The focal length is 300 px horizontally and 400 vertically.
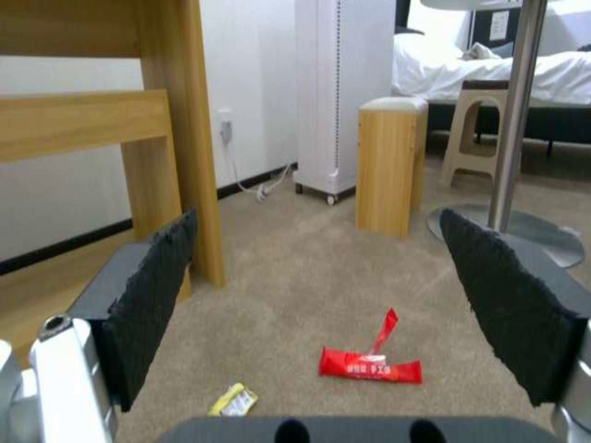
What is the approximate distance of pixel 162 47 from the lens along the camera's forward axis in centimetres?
91.0

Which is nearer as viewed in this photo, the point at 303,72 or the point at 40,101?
the point at 40,101

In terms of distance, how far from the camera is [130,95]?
0.750 metres

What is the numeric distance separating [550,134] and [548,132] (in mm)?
14

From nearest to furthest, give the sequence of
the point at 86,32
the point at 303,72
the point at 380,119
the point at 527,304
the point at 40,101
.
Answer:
the point at 527,304 < the point at 40,101 < the point at 86,32 < the point at 380,119 < the point at 303,72

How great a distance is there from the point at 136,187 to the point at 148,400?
579 millimetres

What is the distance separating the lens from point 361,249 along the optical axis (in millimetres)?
1205

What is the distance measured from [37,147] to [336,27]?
1187 millimetres

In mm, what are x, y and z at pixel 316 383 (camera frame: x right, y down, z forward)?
(47, 280, 688)

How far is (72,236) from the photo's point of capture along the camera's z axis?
4.248 ft

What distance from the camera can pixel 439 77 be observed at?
223.1 centimetres

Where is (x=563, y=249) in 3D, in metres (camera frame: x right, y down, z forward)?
(1.010, 0.079, 1.115)

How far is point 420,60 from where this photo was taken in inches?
90.90

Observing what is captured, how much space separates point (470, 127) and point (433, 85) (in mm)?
588

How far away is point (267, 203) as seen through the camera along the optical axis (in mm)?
1659

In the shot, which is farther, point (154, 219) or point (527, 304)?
point (154, 219)

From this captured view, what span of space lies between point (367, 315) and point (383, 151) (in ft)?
1.906

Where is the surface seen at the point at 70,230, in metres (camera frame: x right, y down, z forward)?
(-0.974, 0.029, 1.286)

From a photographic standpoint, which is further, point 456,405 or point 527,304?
point 456,405

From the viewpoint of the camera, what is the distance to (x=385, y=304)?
0.916 m

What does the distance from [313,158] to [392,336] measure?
975mm

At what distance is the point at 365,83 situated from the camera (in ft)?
5.254

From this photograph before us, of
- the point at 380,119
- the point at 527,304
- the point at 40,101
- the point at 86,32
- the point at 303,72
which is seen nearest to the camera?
the point at 527,304
